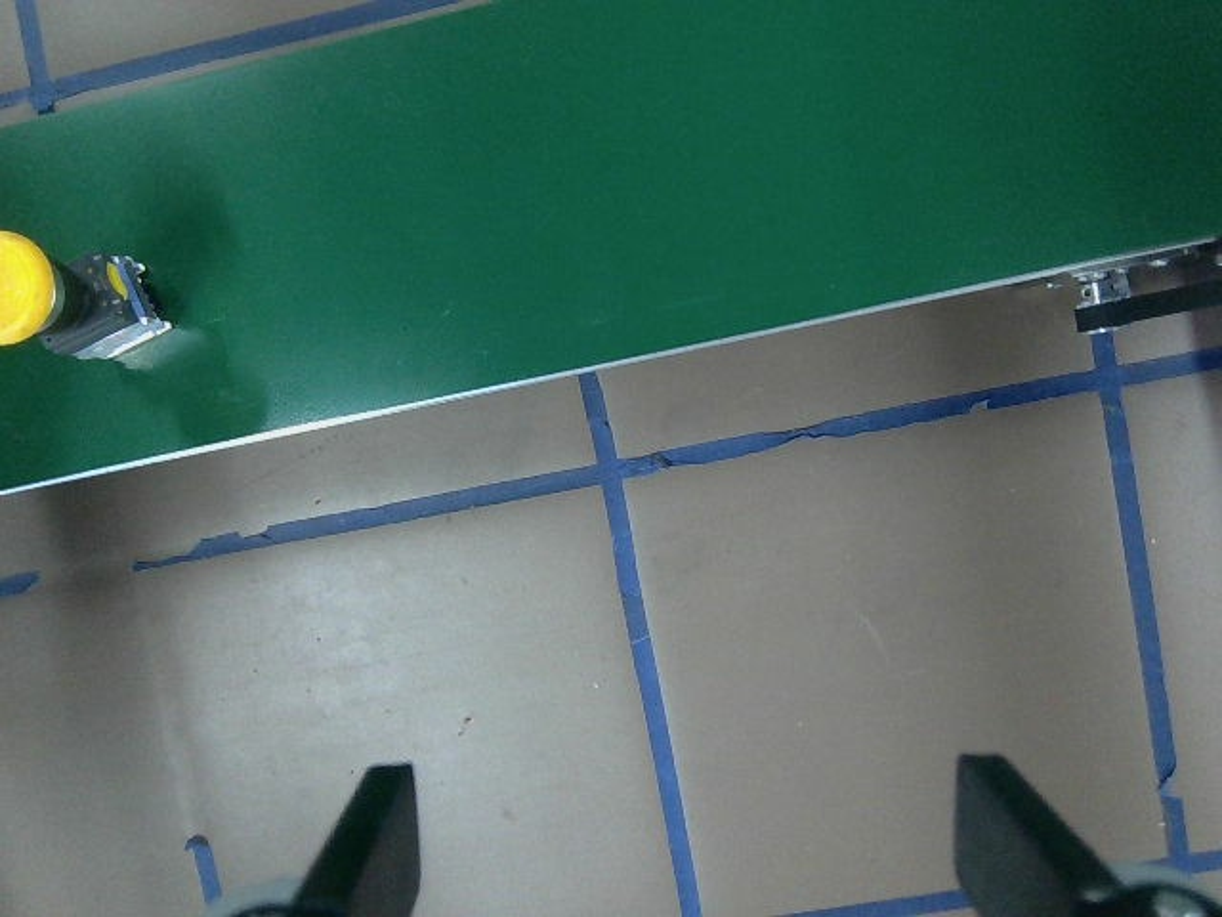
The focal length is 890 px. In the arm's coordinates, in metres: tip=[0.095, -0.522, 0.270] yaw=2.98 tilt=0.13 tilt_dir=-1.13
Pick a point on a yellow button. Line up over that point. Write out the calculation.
Yellow button: at (27, 276)
Going straight down, the gripper lands at: (683, 572)
Error right in the picture ≈ -0.225 m
Error up in the picture ≈ 0.126 m
Picture right, in the arm's axes = (cos(yaw), sin(yaw)) = (cos(2.98), sin(2.98)) = (-0.987, 0.161)
Picture up, in the arm's axes = (-sin(yaw), cos(yaw)) = (-0.161, -0.987)
Move = error right * picture right + error up * picture up = -0.225 * (-0.987, 0.161) + 0.126 * (-0.161, -0.987) = (0.202, -0.161) m
New position = tip + move = (0.095, -0.522) + (0.202, -0.161) = (0.297, -0.683) m
Length of the move = sqrt(0.202^2 + (-0.161)^2) = 0.258 m
Lined up already (within 0.02 m)? 0.258 >= 0.02, so no
